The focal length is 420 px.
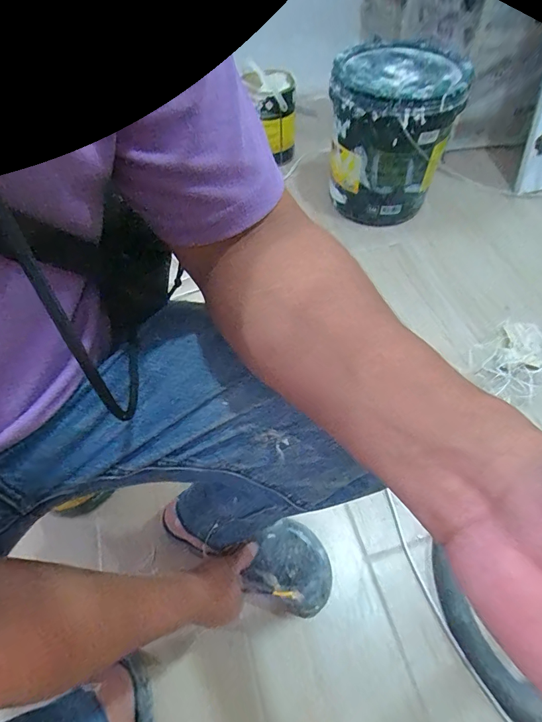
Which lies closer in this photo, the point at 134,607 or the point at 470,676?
the point at 134,607

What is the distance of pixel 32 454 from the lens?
13.04 inches

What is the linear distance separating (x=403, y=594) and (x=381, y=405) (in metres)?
0.565

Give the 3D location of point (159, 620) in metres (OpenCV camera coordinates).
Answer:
(-0.101, 0.234, 0.377)

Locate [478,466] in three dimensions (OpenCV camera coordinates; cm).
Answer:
(7.8, 4.0, 15.6)

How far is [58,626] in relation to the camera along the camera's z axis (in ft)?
0.940

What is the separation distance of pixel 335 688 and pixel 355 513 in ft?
0.782

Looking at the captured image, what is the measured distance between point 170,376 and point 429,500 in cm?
23.2

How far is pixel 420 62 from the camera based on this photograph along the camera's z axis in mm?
975

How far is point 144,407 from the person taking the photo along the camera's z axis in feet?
1.124

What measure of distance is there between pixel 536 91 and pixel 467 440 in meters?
1.253

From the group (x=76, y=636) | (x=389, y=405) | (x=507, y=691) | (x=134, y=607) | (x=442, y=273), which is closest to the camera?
(x=389, y=405)

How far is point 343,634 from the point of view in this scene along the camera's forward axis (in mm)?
598

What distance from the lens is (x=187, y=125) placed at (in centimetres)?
23.9

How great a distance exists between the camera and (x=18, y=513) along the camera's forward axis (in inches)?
13.51

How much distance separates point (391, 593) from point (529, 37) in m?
1.329

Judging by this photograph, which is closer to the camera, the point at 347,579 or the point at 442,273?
the point at 347,579

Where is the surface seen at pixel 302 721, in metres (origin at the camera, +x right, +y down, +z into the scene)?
(0.041, 0.470, 0.544)

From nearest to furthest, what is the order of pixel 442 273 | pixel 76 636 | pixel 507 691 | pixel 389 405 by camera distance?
pixel 389 405 → pixel 76 636 → pixel 507 691 → pixel 442 273

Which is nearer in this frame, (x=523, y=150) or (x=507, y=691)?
(x=507, y=691)

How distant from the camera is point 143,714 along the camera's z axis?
522 millimetres

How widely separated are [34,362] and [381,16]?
153.9 centimetres

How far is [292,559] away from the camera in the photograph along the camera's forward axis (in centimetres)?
61.3
